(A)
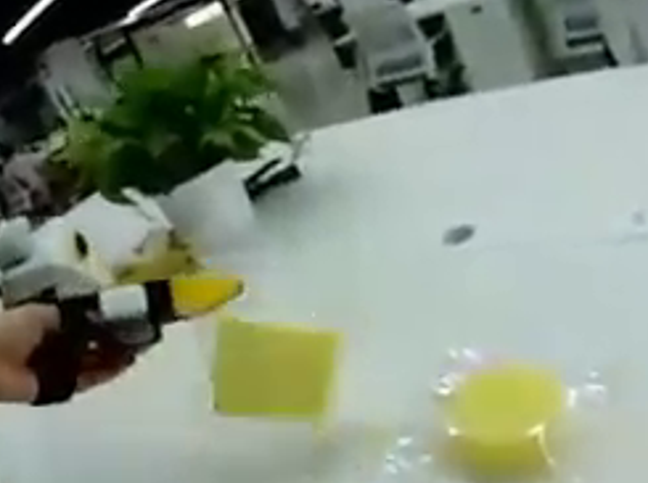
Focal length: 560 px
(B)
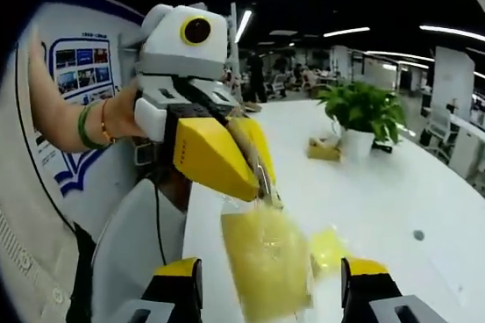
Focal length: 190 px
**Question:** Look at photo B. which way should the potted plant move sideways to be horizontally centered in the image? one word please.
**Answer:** left

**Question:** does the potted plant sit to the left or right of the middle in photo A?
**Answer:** left

